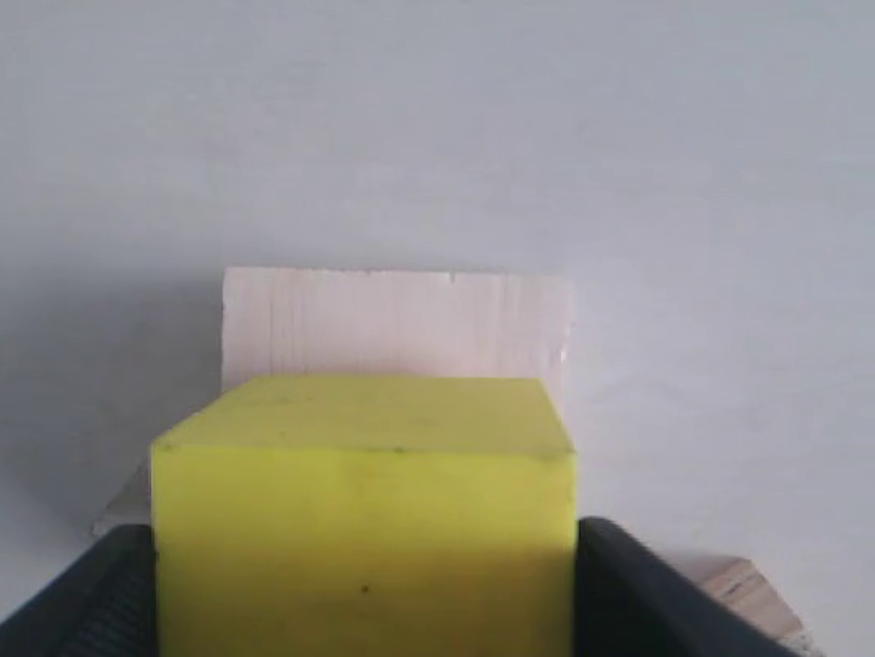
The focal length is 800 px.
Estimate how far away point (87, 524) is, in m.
0.298
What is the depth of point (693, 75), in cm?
24.2
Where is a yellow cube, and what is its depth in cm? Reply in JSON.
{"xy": [366, 532], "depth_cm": 10.2}
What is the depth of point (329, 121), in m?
0.266
